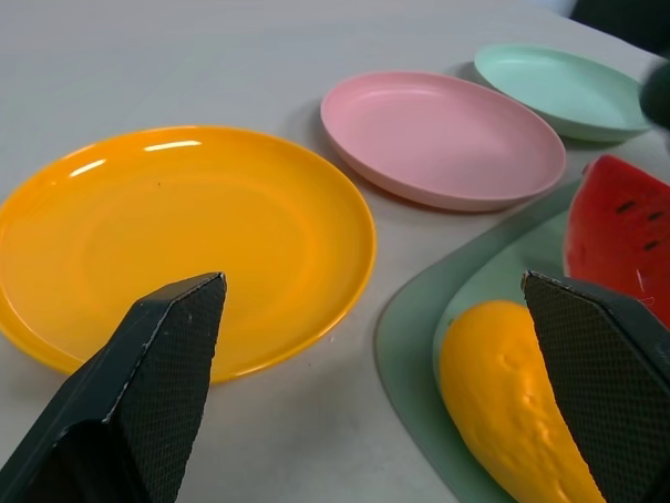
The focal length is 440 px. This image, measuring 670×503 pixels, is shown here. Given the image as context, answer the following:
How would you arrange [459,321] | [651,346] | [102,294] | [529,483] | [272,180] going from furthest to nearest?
[272,180] > [102,294] > [459,321] > [529,483] > [651,346]

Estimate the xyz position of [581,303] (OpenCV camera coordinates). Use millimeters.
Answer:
(45, 9, 78)

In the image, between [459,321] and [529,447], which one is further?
[459,321]

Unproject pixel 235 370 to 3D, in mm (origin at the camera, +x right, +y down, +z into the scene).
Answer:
(-40, 48, 176)

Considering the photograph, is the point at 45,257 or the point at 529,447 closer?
the point at 529,447

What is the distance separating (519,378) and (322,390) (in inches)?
3.26

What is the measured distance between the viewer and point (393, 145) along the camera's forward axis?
33.5cm

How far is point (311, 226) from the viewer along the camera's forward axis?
25.9 cm

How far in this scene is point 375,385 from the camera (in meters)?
0.195

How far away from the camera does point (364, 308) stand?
0.740 feet

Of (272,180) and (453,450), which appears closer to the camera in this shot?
(453,450)

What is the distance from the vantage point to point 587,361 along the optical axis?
7.6cm

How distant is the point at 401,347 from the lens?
208mm

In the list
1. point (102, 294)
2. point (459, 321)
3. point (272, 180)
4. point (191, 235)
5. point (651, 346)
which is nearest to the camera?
point (651, 346)

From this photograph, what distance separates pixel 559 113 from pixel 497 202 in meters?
0.205

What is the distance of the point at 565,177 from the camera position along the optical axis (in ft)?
1.122

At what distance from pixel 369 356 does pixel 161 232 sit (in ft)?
0.440

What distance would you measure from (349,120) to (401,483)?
0.270 m

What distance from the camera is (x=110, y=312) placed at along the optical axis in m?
0.202

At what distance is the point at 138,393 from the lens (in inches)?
2.45

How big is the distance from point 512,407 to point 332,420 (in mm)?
74

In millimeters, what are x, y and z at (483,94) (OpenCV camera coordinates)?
(135, -143, 393)

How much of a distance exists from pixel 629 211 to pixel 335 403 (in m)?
0.169
